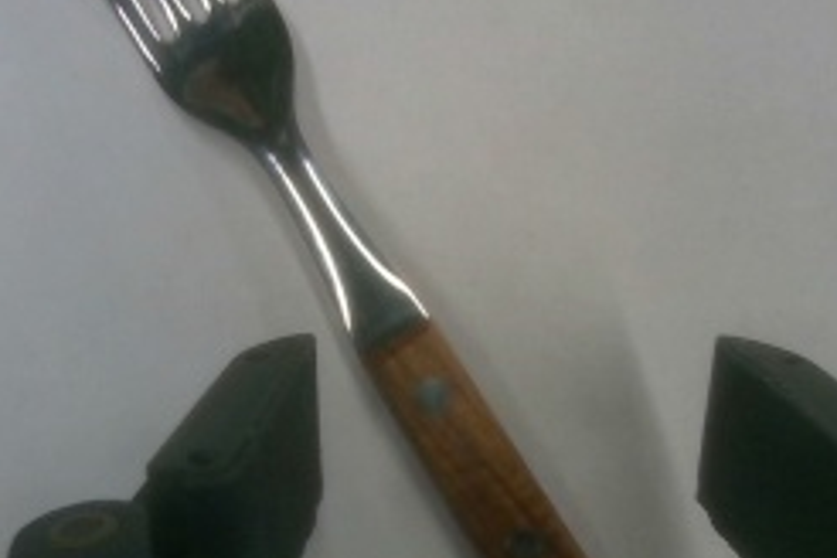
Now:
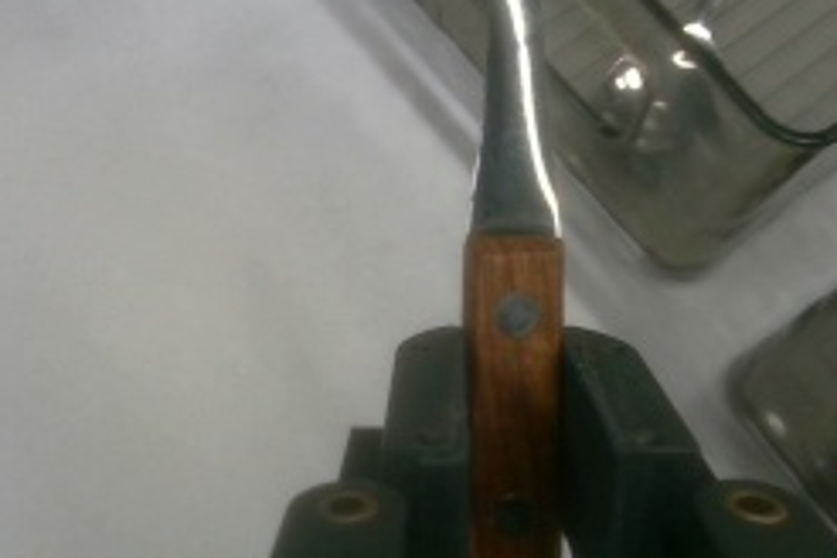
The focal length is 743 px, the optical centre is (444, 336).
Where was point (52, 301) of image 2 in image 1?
[346, 136]
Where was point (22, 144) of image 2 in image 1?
out of view
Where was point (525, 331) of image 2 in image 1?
moved
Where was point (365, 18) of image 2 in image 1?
out of view
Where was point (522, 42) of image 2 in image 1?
moved
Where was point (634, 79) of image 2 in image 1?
out of view
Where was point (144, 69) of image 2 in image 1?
out of view
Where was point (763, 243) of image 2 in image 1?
out of view
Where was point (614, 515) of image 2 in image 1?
on the gripper
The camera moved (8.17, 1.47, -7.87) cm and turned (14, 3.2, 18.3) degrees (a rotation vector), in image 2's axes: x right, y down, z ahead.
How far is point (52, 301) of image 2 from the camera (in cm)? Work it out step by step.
Same point in image 1: (346, 136)
Lens distortion: small
Corrected for the turn = (346, 136) rotated by (-14, -3.2, -18.3) degrees = (279, 364)
Shift in x = 279 − 52 = 227 px
Pixels from centre = 279 − 444 = -165 px
Depth = (focal length × move right − pixels from centre × move ahead) ÷ shift = (743 × 8.17 − (-165) × (-7.87)) ÷ 227 = (6070.31 − 1298.55) ÷ 227 = 4771.76 ÷ 227 = 21.0 cm
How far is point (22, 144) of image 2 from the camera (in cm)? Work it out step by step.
Same point in image 1: out of view, so can't triangulate
Estimated depth ≈ 22.1 cm
